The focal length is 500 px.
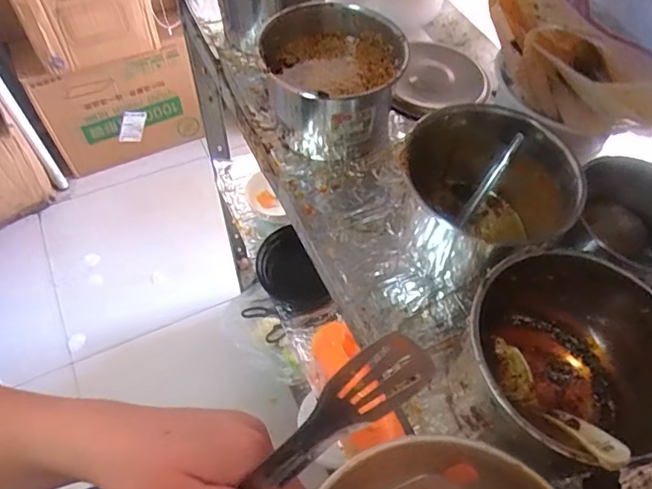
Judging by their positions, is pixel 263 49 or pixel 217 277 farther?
pixel 217 277

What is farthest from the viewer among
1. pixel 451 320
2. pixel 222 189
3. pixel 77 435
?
pixel 222 189

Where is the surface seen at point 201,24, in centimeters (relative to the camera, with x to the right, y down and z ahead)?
(-16.4, -29.1, 66.9)

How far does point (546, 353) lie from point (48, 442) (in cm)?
38.1

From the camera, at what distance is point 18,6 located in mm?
1257

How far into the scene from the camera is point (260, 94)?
1.999 ft

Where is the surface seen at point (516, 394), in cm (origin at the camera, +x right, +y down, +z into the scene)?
(15.4, 12.1, 40.4)

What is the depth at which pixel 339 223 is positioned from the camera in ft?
1.682

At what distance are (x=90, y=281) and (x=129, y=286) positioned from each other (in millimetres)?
116

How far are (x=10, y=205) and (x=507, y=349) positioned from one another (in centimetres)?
157.1

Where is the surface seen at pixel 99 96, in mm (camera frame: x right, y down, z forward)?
(-691, -454, 1560)

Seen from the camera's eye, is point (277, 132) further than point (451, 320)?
Yes

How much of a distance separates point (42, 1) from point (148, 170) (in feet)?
2.251

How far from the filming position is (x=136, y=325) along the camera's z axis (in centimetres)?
150.2

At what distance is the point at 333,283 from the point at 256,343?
73.4 centimetres

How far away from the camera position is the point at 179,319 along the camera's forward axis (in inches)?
58.56

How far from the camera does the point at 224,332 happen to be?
1217 mm

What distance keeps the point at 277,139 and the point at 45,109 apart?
1279 millimetres

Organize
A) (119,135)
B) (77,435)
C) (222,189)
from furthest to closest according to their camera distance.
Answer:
1. (119,135)
2. (222,189)
3. (77,435)

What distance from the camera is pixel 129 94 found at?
63.59 inches

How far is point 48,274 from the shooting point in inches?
61.33

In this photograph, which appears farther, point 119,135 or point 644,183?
point 119,135

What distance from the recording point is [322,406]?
0.259m
